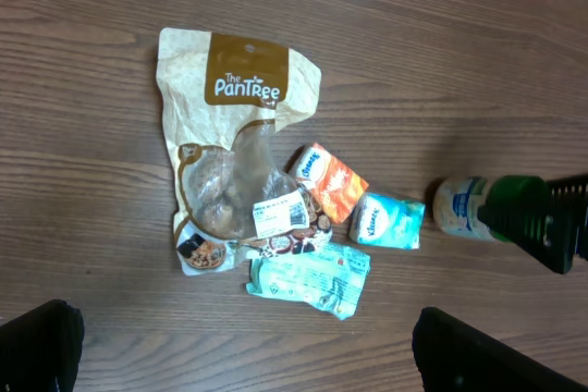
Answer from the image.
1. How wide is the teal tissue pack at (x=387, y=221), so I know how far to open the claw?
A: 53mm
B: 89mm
A
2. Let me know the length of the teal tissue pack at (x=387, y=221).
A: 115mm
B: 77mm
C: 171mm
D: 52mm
B
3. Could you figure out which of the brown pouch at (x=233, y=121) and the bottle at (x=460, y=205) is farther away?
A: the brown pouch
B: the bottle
B
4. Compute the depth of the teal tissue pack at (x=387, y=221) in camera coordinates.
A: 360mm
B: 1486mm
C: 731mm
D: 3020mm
A
